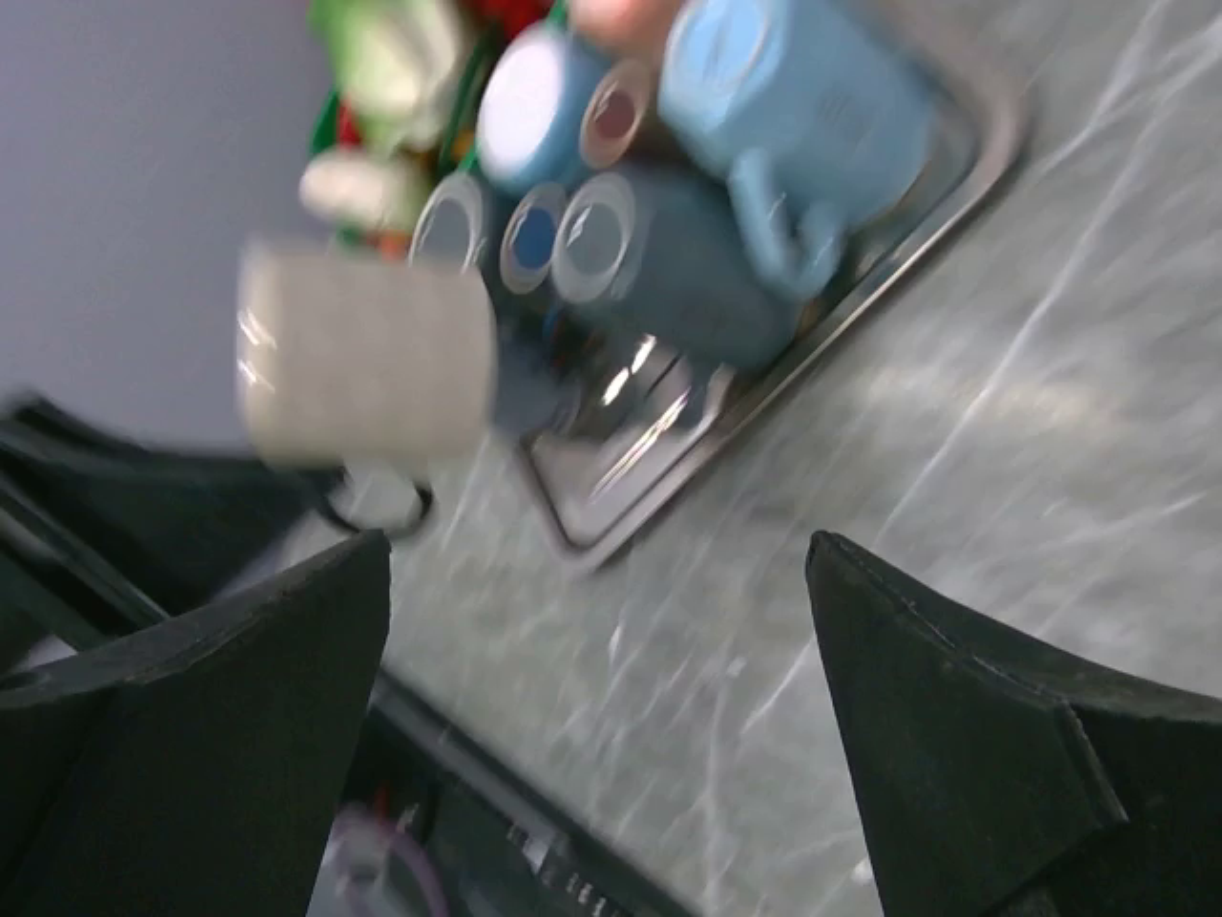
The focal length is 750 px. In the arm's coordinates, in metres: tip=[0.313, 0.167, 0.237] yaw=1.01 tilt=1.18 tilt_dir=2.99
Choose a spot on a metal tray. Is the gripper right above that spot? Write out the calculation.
Metal tray: pixel (600, 488)
Going straight down, the gripper lands at: (997, 551)
Gap right in the picture ≈ -0.232 m
Gap up in the picture ≈ 0.040 m
Picture right, in the arm's axes = (cos(yaw), sin(yaw)) = (cos(1.01), sin(1.01)) = (0.532, 0.847)
Picture up, in the arm's axes = (-sin(yaw), cos(yaw)) = (-0.847, 0.532)
Move = gap right × picture right + gap up × picture up = -0.232 × (0.532, 0.847) + 0.040 × (-0.847, 0.532) = (-0.157, -0.175) m
New position = tip + move = (0.313, 0.167) + (-0.157, -0.175) = (0.156, -0.008) m
Distance to move = √((-0.157)² + (-0.175)²) = 0.235 m
Lined up (within 0.02 m)? 0.235 ≥ 0.02, so no
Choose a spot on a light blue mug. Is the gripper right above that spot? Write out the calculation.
Light blue mug: pixel (787, 96)
Going straight down, the gripper lands at: (997, 551)
Gap right in the picture ≈ -0.029 m
Gap up in the picture ≈ 0.167 m
Picture right, in the arm's axes = (cos(yaw), sin(yaw)) = (cos(1.01), sin(1.01)) = (0.532, 0.847)
Picture up, in the arm's axes = (-sin(yaw), cos(yaw)) = (-0.847, 0.532)
Move = gap right × picture right + gap up × picture up = -0.029 × (0.532, 0.847) + 0.167 × (-0.847, 0.532) = (-0.157, 0.064) m
New position = tip + move = (0.313, 0.167) + (-0.157, 0.064) = (0.156, 0.231) m
Distance to move = √((-0.157)² + 0.064²) = 0.170 m
Lined up (within 0.02 m)? 0.170 ≥ 0.02, so no
